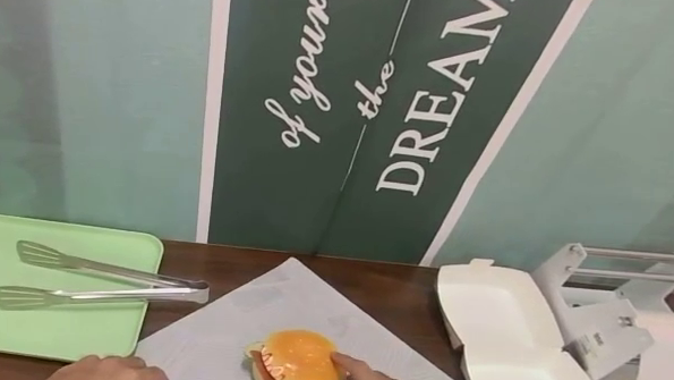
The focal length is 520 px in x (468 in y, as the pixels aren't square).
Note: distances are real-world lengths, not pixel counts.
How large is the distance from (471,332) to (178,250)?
36.3 cm

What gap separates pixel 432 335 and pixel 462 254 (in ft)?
0.458

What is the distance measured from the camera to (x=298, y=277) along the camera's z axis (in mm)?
664

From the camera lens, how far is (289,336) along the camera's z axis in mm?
532

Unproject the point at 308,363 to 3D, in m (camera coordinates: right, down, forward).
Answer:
(-0.025, 0.188, 0.504)

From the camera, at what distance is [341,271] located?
0.699 m

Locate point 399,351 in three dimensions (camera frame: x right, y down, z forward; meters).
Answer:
(0.071, 0.201, 0.600)

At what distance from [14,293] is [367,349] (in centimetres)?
39.8

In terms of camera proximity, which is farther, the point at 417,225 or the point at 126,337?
the point at 417,225

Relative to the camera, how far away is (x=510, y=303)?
0.674 metres

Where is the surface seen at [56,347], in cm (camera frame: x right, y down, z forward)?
(-29.0, 17.9, 48.1)

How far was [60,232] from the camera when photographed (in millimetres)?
603

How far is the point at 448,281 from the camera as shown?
2.182 ft

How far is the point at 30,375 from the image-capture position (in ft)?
1.491

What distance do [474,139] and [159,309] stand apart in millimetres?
399

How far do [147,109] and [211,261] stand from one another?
0.224m

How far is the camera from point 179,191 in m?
0.622

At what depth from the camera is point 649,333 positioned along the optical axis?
0.552 meters

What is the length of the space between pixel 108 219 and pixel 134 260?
0.087 m
